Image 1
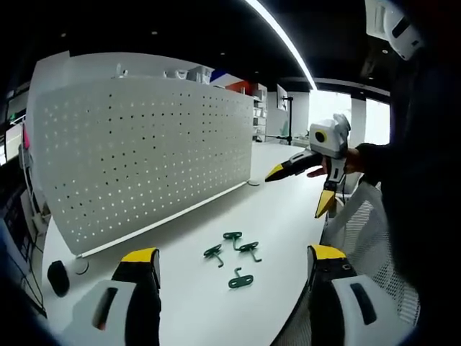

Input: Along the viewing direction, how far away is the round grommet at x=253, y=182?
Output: Somewhere near 0.666 m.
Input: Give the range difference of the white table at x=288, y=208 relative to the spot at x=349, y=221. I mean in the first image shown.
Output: Estimated 0.189 m.
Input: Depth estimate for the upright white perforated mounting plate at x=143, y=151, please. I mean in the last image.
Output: It's roughly 0.296 m from the lens.
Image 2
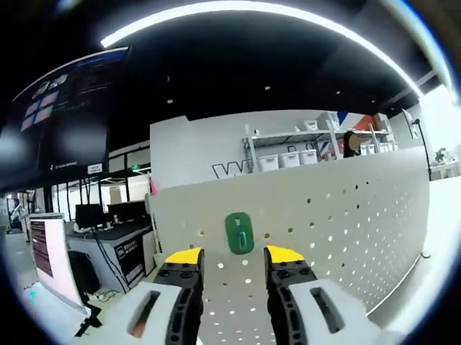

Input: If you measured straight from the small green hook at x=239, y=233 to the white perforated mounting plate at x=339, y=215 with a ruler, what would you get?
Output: Somewhere around 0.117 m.
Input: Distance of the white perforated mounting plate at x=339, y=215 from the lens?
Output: It's about 0.142 m away.
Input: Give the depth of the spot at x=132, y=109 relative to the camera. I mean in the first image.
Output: Around 0.246 m.
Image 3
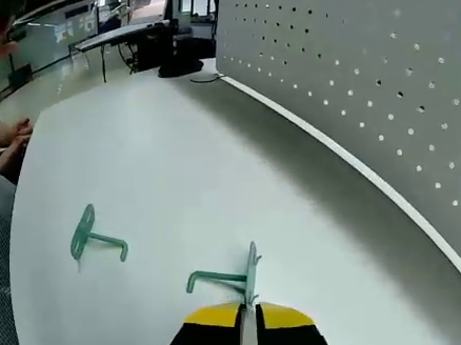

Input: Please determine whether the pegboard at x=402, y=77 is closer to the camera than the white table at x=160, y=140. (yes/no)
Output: yes
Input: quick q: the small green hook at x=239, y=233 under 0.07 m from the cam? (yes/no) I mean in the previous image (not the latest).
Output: no
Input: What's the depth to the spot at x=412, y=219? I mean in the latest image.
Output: The camera is 0.168 m from the spot at x=412, y=219.
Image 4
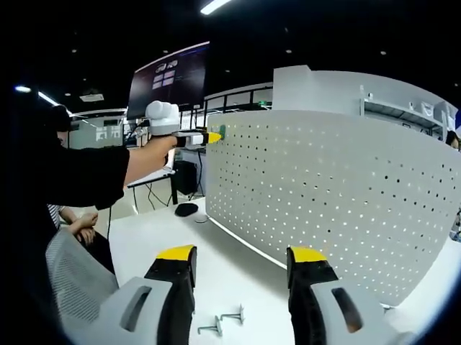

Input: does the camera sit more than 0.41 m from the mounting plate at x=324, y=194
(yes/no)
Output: no
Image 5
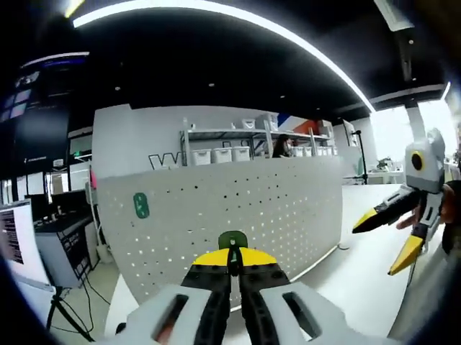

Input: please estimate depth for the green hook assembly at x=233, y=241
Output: Maybe 0.121 m.
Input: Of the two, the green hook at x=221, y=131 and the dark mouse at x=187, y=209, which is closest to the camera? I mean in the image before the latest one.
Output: That would be the green hook.
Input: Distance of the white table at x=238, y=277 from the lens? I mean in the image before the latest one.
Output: That's 0.300 m.
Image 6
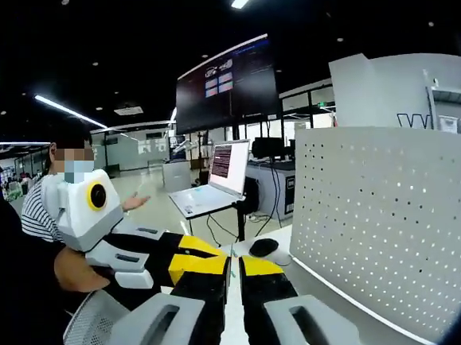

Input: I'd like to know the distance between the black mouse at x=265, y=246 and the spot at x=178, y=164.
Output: Around 3.886 m, point to point.
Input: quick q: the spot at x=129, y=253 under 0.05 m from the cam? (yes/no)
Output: no
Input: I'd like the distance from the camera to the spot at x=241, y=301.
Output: Around 0.297 m.
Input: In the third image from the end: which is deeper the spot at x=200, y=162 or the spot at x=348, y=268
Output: The farther one is the spot at x=200, y=162.
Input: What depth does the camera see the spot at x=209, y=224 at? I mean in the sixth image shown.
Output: The spot at x=209, y=224 sits about 2.416 m away.
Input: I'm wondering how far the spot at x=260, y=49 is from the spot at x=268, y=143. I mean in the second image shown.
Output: Just about 1.540 m.
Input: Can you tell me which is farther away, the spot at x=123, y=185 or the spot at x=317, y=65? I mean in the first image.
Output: The spot at x=317, y=65 is the more distant one.
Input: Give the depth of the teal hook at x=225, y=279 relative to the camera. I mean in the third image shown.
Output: It's about 0.128 m away.
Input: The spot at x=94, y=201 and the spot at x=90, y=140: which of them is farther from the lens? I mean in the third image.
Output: The spot at x=90, y=140 is farther.
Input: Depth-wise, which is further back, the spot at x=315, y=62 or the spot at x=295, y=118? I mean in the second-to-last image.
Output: The spot at x=295, y=118 lies farther out.
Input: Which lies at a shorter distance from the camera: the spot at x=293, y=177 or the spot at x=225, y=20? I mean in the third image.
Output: Looks like the spot at x=293, y=177.
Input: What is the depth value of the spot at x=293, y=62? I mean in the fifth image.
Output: Roughly 1.941 m from the viewpoint.
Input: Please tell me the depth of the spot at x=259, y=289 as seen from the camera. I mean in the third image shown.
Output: It's about 0.126 m away.
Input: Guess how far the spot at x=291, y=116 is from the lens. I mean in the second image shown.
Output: 2.862 m, roughly.
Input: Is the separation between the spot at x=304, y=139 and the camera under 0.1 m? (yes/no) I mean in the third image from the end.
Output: no
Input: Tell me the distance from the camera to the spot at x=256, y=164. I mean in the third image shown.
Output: It's 0.219 m away.
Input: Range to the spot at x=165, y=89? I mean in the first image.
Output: Somewhere near 0.291 m.
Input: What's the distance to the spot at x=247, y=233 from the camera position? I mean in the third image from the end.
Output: Close to 0.410 m.
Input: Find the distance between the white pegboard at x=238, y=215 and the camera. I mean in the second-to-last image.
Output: The camera is 0.294 m from the white pegboard at x=238, y=215.
